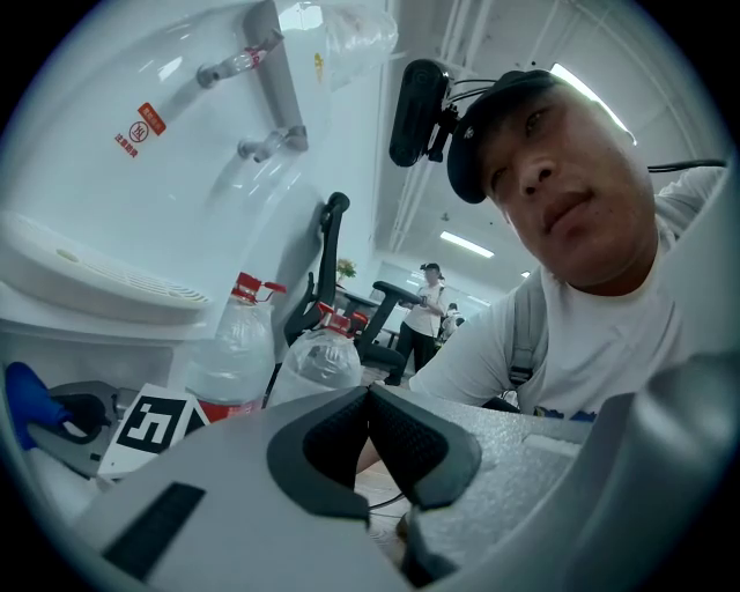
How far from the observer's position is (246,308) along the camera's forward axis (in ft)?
1.120

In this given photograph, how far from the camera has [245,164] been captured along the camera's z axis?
17.8 centimetres
